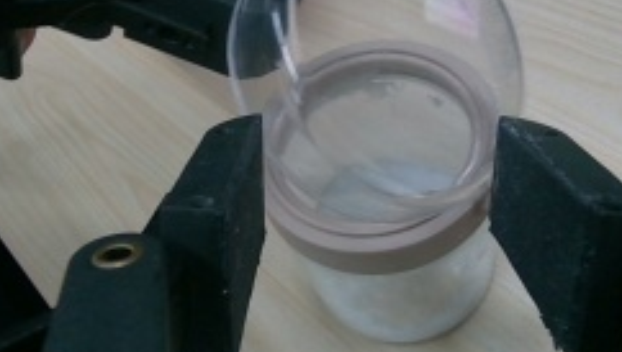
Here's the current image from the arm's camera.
Query: the depth at point <170, 158> in cm? A rough figure will do.
Result: about 31 cm
Query: What's the depth of point <340, 229> in this frame in cm? A rough figure will do.
Result: about 16 cm
Query: Am I right that point <607, 101> is closer to the camera than point <566, 271>, or not?
Result: no
Query: Work out how far point <44, 214> is from the camera's viewpoint. In cm, please. A rough figure will do.
Result: about 31 cm
Query: Please tell me the depth of point <137, 127> as seen from the camera. In cm, please. A rough figure will do.
Result: about 33 cm
